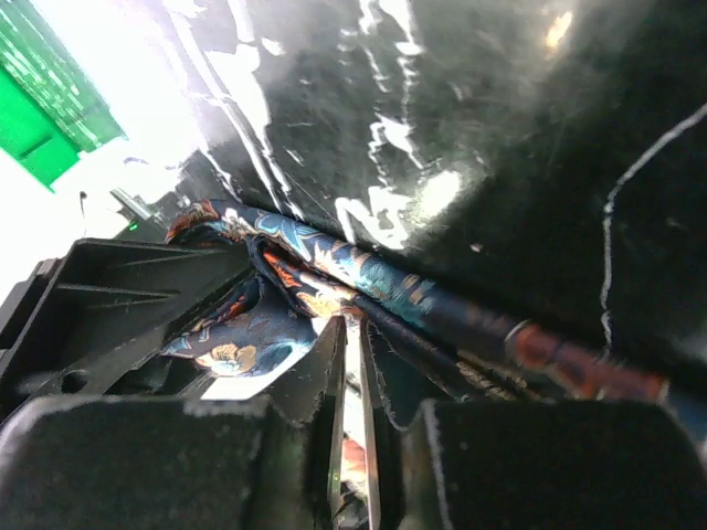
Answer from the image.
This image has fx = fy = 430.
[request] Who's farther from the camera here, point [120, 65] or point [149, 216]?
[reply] point [149, 216]
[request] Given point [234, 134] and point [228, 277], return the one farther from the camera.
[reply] point [228, 277]
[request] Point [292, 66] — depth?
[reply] roughly 7.4cm
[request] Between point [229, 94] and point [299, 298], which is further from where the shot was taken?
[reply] point [299, 298]
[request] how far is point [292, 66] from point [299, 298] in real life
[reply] roughly 10.4cm
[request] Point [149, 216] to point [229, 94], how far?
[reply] roughly 49.3cm
